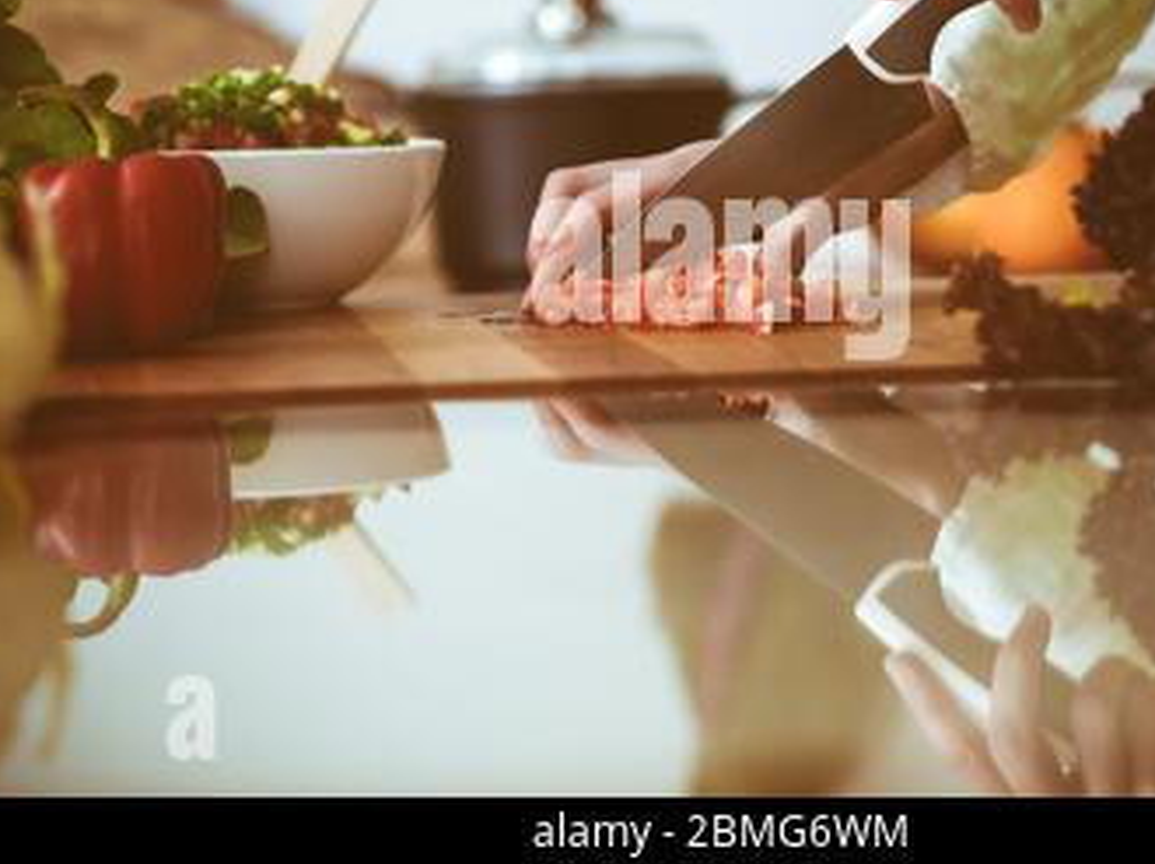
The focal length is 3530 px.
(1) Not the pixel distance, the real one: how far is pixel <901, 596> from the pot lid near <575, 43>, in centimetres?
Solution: My estimate is 139.6 centimetres.
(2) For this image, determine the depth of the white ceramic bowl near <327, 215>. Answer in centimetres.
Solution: 189.2 centimetres, roughly.
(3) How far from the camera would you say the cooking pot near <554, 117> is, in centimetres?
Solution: Maybe 258.9 centimetres.
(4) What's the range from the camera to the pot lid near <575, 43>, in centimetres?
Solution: The pot lid near <575, 43> sits about 261.8 centimetres away.
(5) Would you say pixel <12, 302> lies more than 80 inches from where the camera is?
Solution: no
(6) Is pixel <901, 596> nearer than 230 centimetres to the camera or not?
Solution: yes
